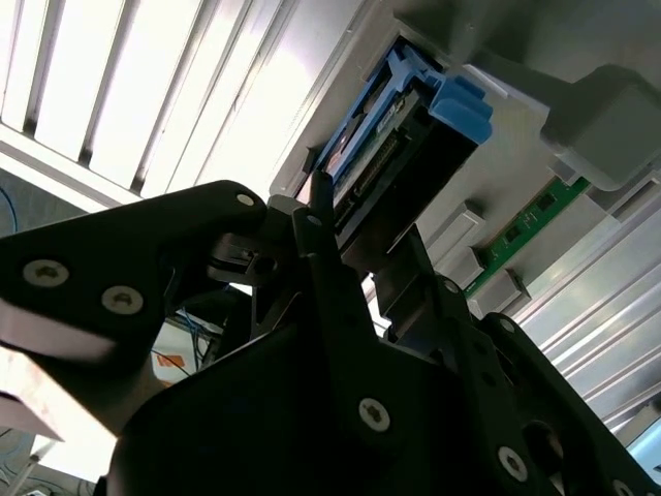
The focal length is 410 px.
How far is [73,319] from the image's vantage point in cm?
6.2

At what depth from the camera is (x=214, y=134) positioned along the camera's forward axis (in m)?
0.277

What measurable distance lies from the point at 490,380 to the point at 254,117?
230 mm

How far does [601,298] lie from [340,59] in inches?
10.71

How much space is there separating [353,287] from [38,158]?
304 millimetres

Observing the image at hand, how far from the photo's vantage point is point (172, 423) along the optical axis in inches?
2.34

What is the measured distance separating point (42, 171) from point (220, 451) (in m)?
0.321

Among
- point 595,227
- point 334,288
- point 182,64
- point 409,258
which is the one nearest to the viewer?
point 334,288

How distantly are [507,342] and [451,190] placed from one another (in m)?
0.176

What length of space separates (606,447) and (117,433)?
97 millimetres

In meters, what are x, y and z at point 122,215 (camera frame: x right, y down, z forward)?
(-0.043, -0.006, 0.085)

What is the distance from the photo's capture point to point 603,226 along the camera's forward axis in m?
0.291

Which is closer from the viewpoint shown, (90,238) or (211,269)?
(90,238)

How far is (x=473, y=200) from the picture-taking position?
10.88 inches

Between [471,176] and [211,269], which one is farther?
[471,176]

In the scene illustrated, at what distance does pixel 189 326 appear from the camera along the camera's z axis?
1265mm

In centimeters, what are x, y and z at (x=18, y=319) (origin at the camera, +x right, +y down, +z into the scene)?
(-4.7, 1.1, 6.1)

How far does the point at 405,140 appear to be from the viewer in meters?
0.133

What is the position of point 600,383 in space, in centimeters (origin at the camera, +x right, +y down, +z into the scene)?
(24.9, 12.7, 37.1)

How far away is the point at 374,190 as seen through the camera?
14.0 cm

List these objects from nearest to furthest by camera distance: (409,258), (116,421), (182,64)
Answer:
(116,421) → (409,258) → (182,64)

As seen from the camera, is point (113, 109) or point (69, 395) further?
point (113, 109)

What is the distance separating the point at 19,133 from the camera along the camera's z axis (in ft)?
0.931
